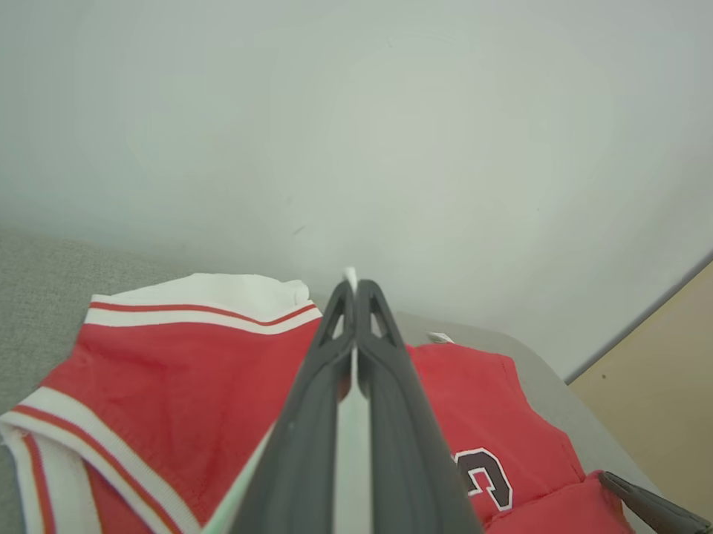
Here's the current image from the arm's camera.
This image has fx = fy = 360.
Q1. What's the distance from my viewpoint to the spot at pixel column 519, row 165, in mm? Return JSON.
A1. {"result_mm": 558}

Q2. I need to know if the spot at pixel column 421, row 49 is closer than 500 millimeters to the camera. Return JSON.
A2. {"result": true}

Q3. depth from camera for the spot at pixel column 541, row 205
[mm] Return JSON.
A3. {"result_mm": 629}

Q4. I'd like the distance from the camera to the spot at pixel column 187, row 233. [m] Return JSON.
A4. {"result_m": 0.416}

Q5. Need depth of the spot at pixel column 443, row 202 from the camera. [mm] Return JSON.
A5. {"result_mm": 543}

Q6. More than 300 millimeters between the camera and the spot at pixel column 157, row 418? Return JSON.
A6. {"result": false}

